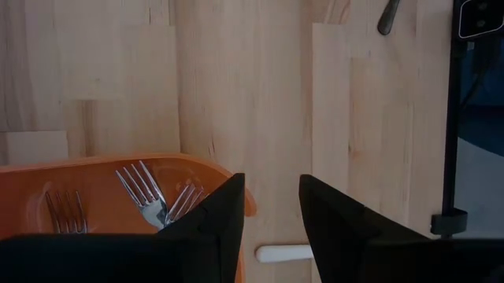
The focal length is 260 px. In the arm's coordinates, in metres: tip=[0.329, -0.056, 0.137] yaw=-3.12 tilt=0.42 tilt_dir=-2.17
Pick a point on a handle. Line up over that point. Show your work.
Handle: at (270, 254)
Where the gripper would land: (227, 161)
Offset right in the picture ≈ 0.046 m
Offset up in the picture ≈ -0.100 m
Picture right, in the arm's axes = (cos(yaw), sin(yaw)) = (cos(-3.12), sin(-3.12)) = (-1.000, -0.022)
Picture up, in the arm's axes = (-sin(yaw), cos(yaw)) = (0.022, -1.000)
Move = offset right × picture right + offset up × picture up = 0.046 × (-1.000, -0.022) + (-0.100) × (0.022, -1.000) = (-0.048, 0.099) m
Goal = tip + move = (0.329, -0.056) + (-0.048, 0.099) = (0.281, 0.043) m
Length of the move = √((-0.048)² + 0.099²) = 0.110 m
Already lined up (within 0.02 m)? 0.110 ≥ 0.02, so no
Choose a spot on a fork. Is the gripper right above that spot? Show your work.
Fork: at (74, 221)
Where the gripper would land: (227, 161)
Offset right in the picture ≈ -0.134 m
Offset up in the picture ≈ -0.048 m
Picture right, in the arm's axes = (cos(yaw), sin(yaw)) = (cos(-3.12), sin(-3.12)) = (-1.000, -0.022)
Picture up, in the arm's axes = (-sin(yaw), cos(yaw)) = (0.022, -1.000)
Move = offset right × picture right + offset up × picture up = -0.134 × (-1.000, -0.022) + (-0.048) × (0.022, -1.000) = (0.133, 0.051) m
Goal = tip + move = (0.329, -0.056) + (0.133, 0.051) = (0.462, -0.005) m
Length of the move = √(0.133² + 0.051²) = 0.142 m
Lined up (within 0.02 m)? 0.142 ≥ 0.02, so no
